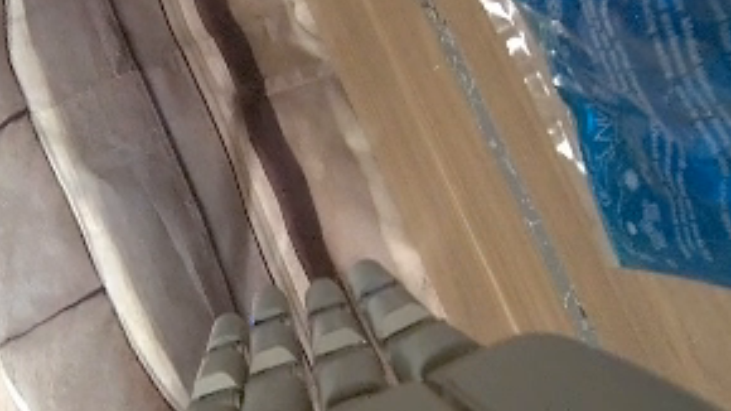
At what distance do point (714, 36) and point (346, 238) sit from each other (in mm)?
448

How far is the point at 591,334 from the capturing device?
328 mm

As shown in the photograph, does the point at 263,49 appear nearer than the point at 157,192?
No

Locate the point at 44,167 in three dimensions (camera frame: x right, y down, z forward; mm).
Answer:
(-326, -40, 526)

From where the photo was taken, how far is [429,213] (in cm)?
51.1

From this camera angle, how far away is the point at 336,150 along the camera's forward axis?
2.015 feet

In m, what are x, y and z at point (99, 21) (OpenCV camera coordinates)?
(-0.273, -0.177, 0.561)

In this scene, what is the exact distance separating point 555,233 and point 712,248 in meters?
0.12

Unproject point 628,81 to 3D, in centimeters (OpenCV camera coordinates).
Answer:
(7.5, -3.2, 20.6)

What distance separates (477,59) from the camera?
33.1 cm

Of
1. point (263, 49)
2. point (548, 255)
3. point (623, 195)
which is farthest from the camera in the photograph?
point (263, 49)

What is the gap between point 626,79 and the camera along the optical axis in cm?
20.7

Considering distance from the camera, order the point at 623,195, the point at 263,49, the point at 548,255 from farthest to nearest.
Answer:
the point at 263,49 > the point at 548,255 > the point at 623,195

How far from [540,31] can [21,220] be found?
50.7 cm

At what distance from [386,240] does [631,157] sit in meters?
0.39

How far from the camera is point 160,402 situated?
519 mm

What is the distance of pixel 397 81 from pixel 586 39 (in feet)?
0.82

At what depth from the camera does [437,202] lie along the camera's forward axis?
0.48 metres

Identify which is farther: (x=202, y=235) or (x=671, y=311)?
(x=202, y=235)

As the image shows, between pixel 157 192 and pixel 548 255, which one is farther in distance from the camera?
pixel 157 192

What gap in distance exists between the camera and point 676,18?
180mm

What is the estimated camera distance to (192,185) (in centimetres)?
56.3
